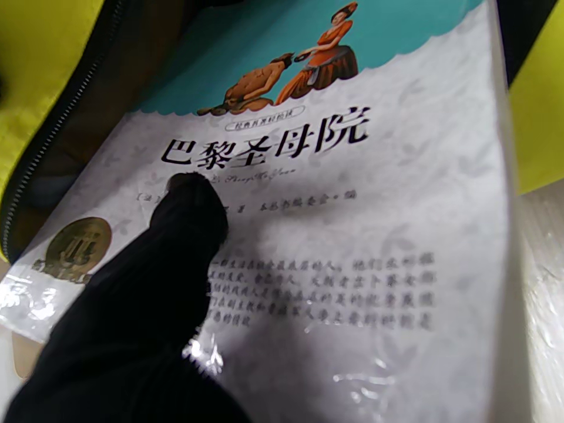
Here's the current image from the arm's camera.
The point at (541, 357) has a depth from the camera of 7 inches.
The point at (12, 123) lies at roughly 4 inches from the camera.
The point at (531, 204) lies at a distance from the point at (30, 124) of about 9 inches.
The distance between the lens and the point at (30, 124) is 4 inches.
